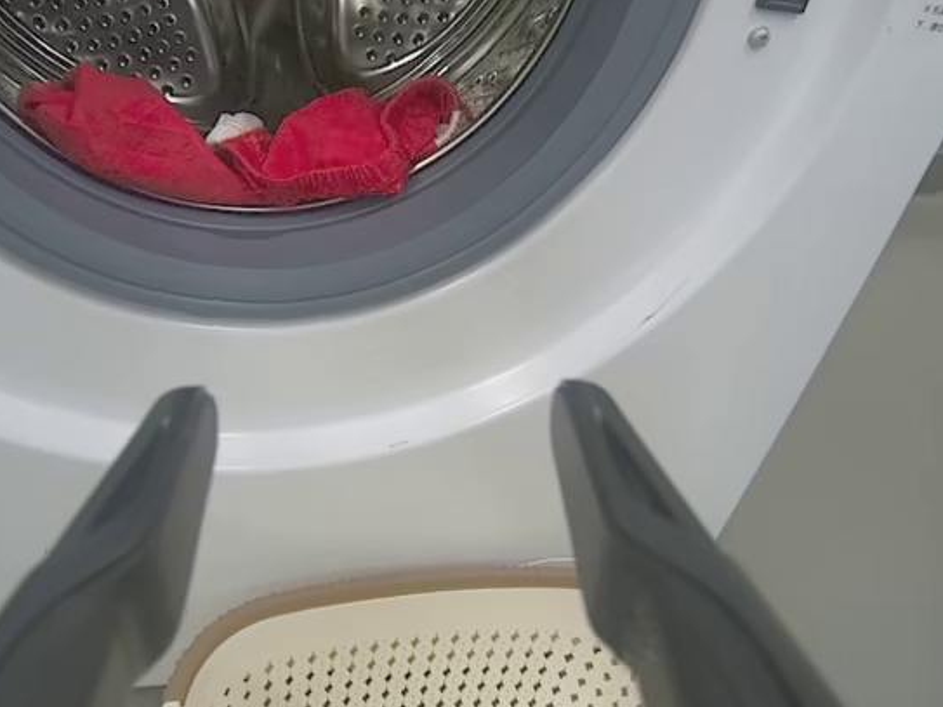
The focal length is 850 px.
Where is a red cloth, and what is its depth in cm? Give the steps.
Pixel: (346, 148)
Edge pixels: (41, 131), (435, 145)
Size in pixels = √((435 − 41)² + (145 − 131)²) = 394 px
Real size ≈ 19.2 cm
Depth = focal length × real size ÷ size in pixels = 850 × 19.2 ÷ 394 = 41.4 cm
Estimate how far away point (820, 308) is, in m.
0.425
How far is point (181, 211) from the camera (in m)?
0.410
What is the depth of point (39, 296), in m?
0.367
